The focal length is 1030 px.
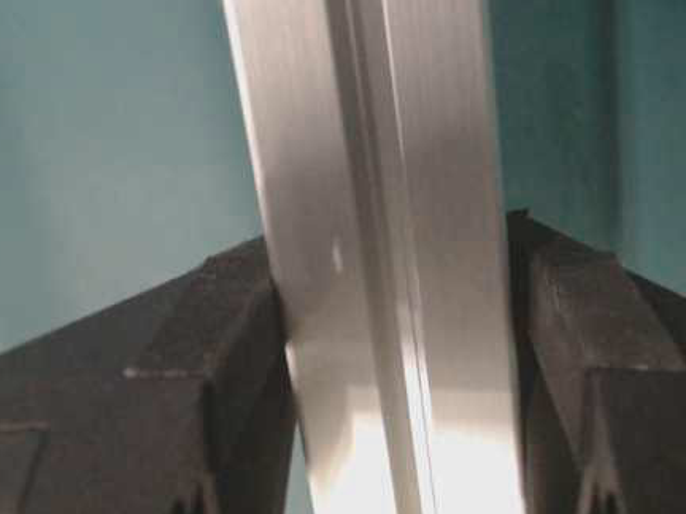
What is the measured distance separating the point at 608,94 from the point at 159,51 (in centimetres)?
9.2

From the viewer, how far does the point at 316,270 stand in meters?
0.127

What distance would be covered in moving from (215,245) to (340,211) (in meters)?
0.111

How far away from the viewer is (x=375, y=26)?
11.8 cm

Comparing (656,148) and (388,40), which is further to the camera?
(656,148)

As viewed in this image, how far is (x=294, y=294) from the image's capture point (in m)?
0.129

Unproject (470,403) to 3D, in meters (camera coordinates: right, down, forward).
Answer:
(0.016, 0.019, 0.132)

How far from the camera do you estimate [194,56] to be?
213mm

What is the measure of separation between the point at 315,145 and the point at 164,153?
10.8 cm

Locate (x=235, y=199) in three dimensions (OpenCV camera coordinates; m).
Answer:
(-0.023, -0.013, 0.226)

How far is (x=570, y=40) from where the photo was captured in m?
0.202

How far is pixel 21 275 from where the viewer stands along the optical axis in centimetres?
23.5

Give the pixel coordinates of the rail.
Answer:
(373, 202)

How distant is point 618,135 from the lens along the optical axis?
21.1 cm

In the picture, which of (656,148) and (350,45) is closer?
(350,45)

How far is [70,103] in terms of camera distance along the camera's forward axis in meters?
0.218
